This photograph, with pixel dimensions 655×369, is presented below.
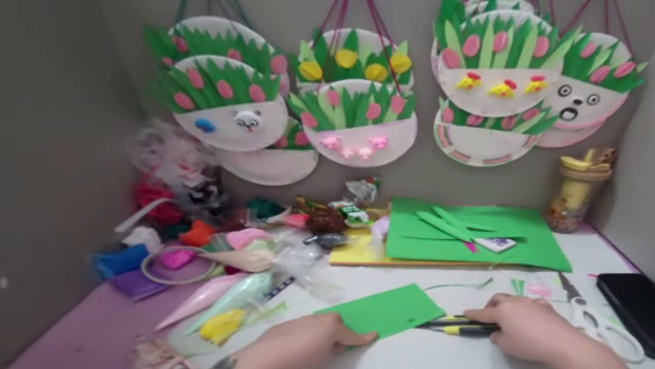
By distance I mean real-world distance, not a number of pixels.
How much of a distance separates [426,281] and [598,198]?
400 mm

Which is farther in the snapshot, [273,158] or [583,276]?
[273,158]

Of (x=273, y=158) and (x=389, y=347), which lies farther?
(x=273, y=158)

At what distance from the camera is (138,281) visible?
569 mm

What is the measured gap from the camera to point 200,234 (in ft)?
2.125

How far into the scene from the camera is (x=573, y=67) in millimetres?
529

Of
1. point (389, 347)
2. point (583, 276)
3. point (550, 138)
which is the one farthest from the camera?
point (550, 138)

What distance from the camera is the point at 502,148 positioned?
58.0 centimetres

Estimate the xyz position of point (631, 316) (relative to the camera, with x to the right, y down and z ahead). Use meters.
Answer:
(0.377, 0.219, 0.382)

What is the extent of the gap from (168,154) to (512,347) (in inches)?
23.91

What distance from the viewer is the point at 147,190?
66.1 centimetres

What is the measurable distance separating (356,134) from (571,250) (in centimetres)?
44.8

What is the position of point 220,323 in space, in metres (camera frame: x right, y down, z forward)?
(-0.118, 0.209, 0.452)

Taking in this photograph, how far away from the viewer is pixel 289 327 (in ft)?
1.242

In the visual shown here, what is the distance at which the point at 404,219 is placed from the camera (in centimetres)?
64.8

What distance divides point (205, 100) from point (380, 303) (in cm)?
46.2

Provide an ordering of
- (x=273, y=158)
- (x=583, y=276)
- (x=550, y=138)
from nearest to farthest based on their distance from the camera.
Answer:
(x=583, y=276), (x=550, y=138), (x=273, y=158)

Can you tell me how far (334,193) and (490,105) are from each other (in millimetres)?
339

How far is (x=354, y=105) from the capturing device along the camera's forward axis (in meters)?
0.605

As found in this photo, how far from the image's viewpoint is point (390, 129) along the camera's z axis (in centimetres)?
60.5

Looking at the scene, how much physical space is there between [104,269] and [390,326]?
387mm

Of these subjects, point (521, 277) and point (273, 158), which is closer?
point (521, 277)

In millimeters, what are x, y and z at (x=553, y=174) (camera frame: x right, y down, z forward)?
(407, -31, 631)
